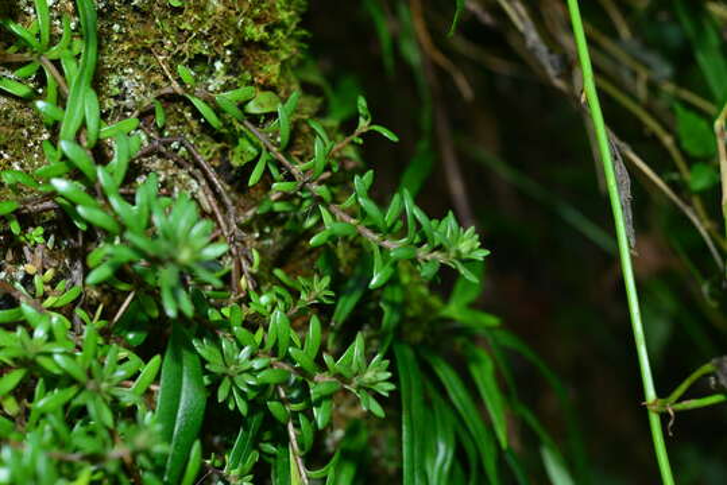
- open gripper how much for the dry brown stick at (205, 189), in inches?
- 0.1 inches
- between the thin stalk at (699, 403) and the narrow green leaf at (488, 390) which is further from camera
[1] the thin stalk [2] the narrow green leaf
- [2]
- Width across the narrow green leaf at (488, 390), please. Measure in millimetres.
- 9 millimetres
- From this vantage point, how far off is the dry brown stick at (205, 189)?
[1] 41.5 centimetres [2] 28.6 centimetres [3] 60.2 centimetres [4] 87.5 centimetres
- [1]
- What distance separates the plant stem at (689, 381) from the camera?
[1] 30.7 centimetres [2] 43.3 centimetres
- [2]
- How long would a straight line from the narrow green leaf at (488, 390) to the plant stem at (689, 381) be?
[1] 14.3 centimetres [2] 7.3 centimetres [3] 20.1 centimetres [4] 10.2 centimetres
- [4]
